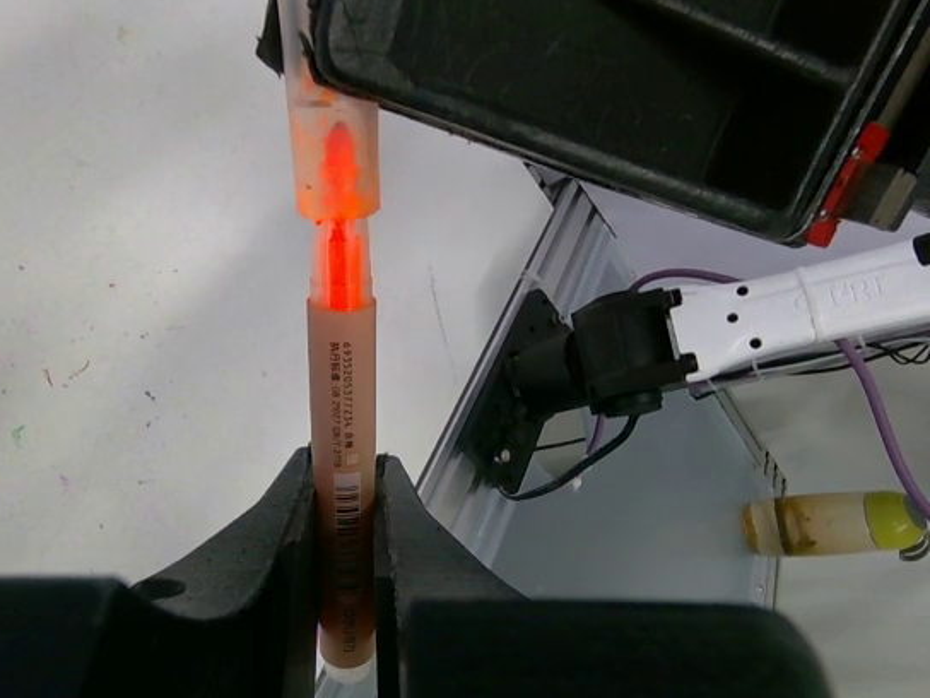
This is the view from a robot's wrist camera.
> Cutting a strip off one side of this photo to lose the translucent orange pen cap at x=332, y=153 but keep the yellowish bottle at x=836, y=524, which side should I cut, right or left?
left
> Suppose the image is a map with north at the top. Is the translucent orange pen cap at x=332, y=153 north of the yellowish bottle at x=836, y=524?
yes
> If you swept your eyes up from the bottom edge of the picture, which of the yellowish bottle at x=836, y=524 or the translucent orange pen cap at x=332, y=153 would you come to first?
the yellowish bottle
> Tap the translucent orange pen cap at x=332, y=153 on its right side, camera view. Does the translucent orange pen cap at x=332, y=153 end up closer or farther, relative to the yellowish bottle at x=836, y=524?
farther
